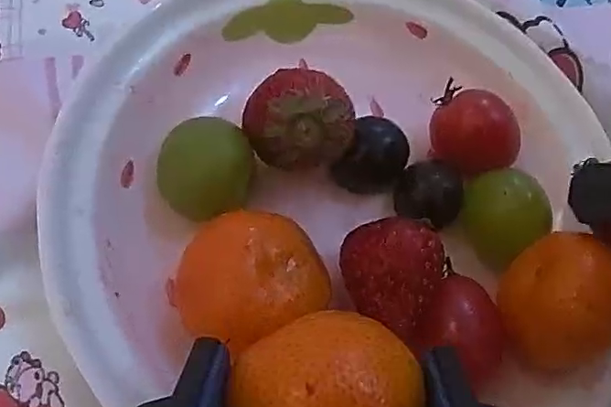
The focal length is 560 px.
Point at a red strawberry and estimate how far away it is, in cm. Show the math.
Pixel: (300, 113)
Endpoints: (242, 118), (354, 118)
Span in pixels = 354 − 242 = 112 px
Physical span ≈ 3.4 cm
Distance = focal length × physical span / span in pixels = 560 × 3.4 / 112 = 17.0 cm
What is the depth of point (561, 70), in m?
0.205
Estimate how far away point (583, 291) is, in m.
0.147
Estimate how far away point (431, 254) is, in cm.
16.3
